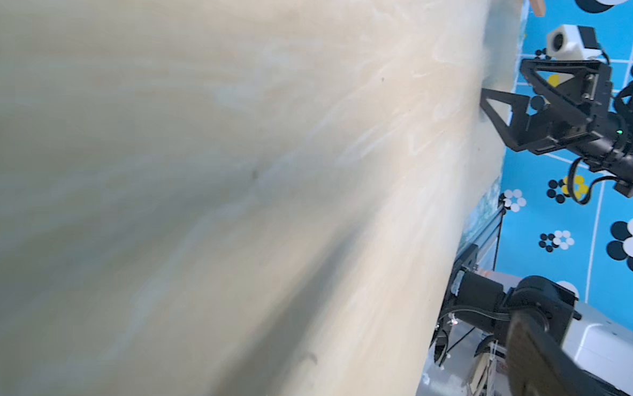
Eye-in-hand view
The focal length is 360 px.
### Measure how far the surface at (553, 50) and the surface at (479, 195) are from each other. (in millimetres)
Approximately 251 mm.

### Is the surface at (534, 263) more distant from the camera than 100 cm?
no

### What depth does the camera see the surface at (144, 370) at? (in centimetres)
Roughly 15.9 cm.

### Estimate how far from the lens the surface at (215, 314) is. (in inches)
Looks like 6.9 in.

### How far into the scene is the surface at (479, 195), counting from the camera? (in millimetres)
Roughly 575 mm from the viewpoint.

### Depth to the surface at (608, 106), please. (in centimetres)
Approximately 33.2 cm.

